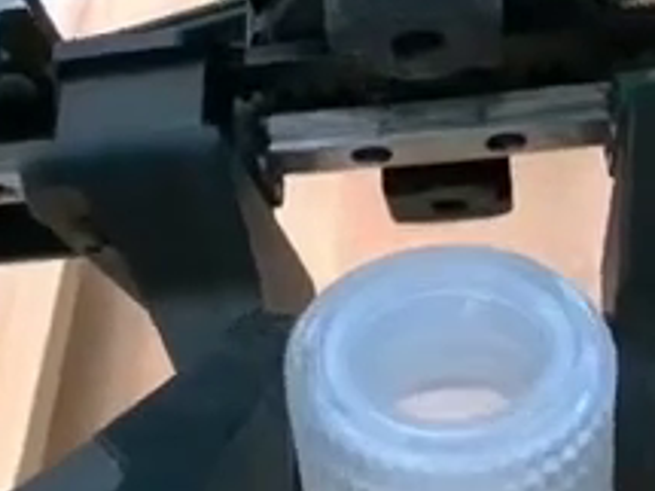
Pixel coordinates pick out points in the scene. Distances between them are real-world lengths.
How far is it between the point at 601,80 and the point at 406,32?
3.5 centimetres

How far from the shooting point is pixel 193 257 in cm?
12.9

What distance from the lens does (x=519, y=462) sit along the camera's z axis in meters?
0.088

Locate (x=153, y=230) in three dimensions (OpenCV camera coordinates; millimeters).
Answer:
(-22, -2, 128)

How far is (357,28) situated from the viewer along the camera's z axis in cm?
12.3

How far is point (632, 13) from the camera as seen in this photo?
131 mm

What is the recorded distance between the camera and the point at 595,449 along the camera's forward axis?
93mm

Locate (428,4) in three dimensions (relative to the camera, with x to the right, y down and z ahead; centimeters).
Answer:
(1.2, -3.0, 12.0)

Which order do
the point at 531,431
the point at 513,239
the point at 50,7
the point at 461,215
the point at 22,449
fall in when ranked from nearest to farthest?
the point at 531,431
the point at 461,215
the point at 22,449
the point at 513,239
the point at 50,7

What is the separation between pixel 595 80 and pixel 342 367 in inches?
2.69

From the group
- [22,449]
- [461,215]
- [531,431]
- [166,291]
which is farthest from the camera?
[22,449]

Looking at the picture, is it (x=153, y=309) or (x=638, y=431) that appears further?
(x=153, y=309)

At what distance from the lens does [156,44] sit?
0.135 m

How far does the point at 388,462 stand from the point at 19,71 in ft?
0.263

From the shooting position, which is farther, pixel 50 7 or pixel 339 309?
pixel 50 7

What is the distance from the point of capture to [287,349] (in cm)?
10.2

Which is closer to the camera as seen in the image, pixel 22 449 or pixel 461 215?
pixel 461 215

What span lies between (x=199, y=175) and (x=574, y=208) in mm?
283

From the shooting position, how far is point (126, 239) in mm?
129

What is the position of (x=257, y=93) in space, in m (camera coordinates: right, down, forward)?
(-0.010, -0.022, 0.144)

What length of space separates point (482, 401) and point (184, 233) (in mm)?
48

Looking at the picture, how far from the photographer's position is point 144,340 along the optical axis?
1.338 feet

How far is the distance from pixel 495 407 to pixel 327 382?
1.7cm
